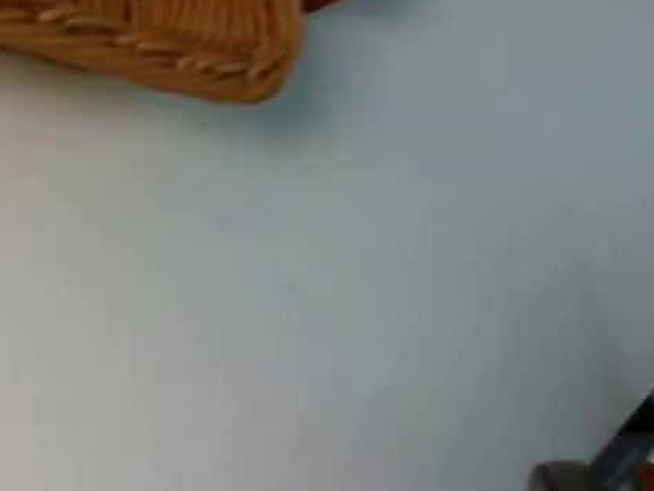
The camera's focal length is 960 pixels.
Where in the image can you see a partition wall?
Partition wall not found.
Let me know the depth of the spot at pixel column 617, row 247. Give it in cm. No need to be exact. Digits only.
59
